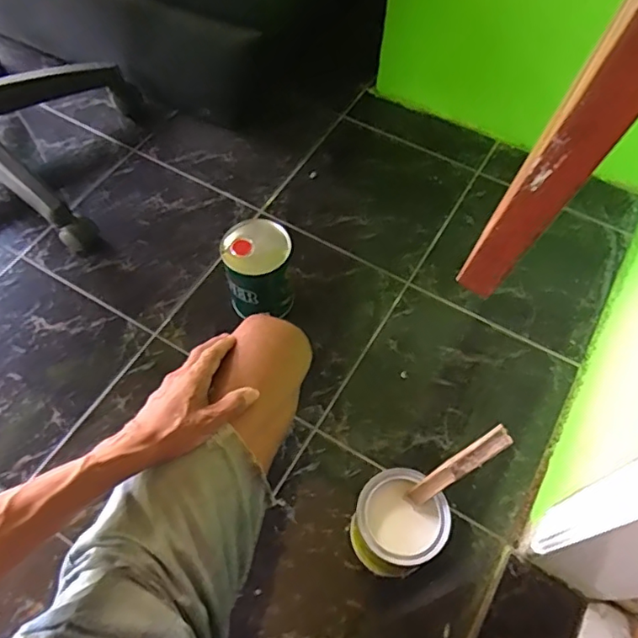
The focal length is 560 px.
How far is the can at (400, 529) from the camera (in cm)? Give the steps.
Edges: (400, 467), (400, 577)
True size ≈ 13.5 cm
Size in pixels = 577 − 467 = 110 px
Distance = focal length × true size / size in pixels = 560 × 13.5 / 110 = 68.7 cm
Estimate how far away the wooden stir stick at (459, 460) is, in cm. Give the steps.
Edges: (409, 501), (507, 432)
True size ≈ 13.3 cm
Size in pixels = √((507 − 409)² + (501 − 432)²) = 120 px
Distance = focal length × true size / size in pixels = 560 × 13.3 / 120 = 62.1 cm
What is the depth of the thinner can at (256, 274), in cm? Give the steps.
Edges: (256, 218), (256, 314)
True size ≈ 14.7 cm
Size in pixels = 314 − 218 = 96 px
Distance = focal length × true size / size in pixels = 560 × 14.7 / 96 = 85.8 cm
